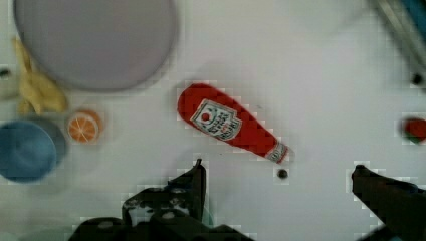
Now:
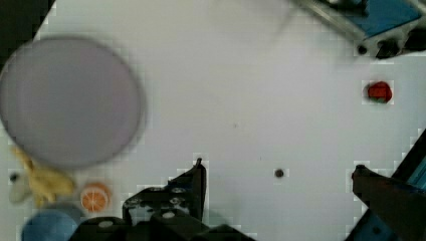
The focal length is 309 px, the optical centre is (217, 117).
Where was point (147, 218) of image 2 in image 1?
on the gripper
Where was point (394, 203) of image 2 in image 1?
on the gripper
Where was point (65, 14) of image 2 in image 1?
out of view
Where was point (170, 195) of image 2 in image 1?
on the gripper
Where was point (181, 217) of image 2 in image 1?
on the gripper
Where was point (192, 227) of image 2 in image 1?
on the gripper
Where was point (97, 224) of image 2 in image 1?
on the gripper
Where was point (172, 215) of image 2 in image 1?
on the gripper
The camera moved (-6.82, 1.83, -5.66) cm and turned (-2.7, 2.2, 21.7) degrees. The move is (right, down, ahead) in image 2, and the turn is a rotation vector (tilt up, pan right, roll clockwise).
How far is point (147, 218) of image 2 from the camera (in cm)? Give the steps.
In image 1: it moves with the camera, so can't triangulate
Estimated depth ≈ 10.7 cm
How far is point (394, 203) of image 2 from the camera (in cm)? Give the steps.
In image 1: it moves with the camera, so can't triangulate
Estimated depth ≈ 13.3 cm
